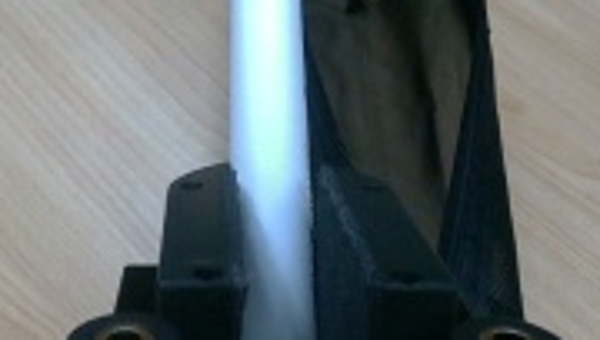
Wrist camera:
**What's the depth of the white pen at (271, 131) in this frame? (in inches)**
Its depth is about 4.8 inches.

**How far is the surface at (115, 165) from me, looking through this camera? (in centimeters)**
26.5 centimeters or so.

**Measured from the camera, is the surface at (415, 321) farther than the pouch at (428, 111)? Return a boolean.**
False

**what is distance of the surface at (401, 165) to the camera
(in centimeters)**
Roughly 28.9 centimeters from the viewpoint.

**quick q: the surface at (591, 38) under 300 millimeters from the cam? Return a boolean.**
False

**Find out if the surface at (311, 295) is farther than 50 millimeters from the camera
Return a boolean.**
True

